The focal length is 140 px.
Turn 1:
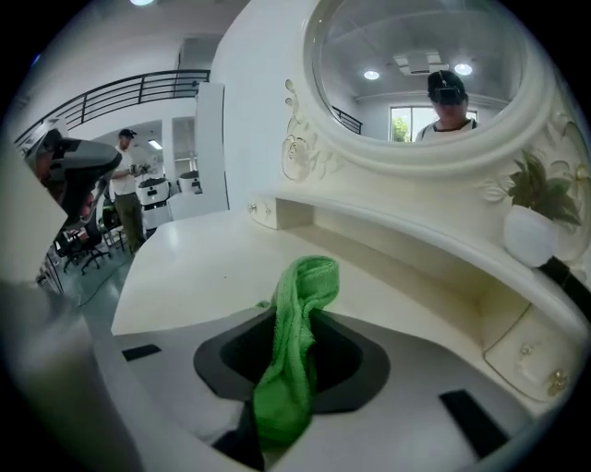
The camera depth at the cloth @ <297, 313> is 9.6 centimetres.
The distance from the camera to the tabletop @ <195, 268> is 18.3 centimetres.
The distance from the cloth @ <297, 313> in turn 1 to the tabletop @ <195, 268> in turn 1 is 17.6 centimetres.
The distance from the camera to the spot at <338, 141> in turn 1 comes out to 23.0 centimetres.
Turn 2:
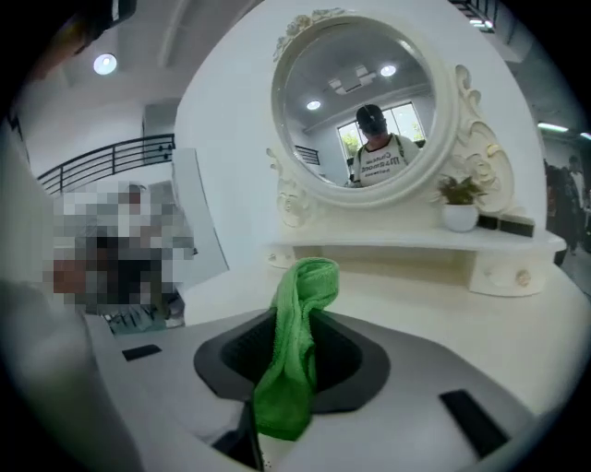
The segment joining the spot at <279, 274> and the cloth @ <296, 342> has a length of 28.8 centimetres.
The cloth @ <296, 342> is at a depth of 8.2 centimetres.
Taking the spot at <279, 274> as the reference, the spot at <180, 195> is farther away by 85.5 centimetres.
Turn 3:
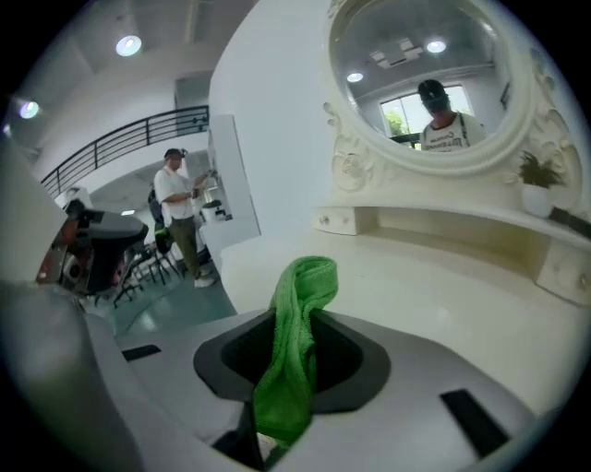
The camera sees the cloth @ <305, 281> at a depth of 11.0 centimetres.
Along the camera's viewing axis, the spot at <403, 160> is 25.1 centimetres out.
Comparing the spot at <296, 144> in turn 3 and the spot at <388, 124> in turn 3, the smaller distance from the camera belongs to the spot at <388, 124> in turn 3.
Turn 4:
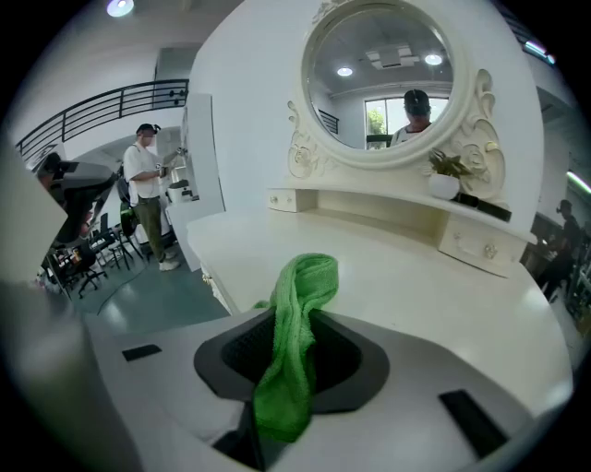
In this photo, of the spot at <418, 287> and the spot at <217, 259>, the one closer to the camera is the spot at <418, 287>.
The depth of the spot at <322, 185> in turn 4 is 33.4 centimetres.
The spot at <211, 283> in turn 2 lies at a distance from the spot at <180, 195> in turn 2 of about 140.5 centimetres.
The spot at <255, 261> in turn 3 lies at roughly 31.1 centimetres from the camera.
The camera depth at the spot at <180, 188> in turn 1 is 199.6 centimetres.
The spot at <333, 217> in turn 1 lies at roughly 30.5 centimetres from the camera.
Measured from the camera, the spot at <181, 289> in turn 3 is 152.1 centimetres away.
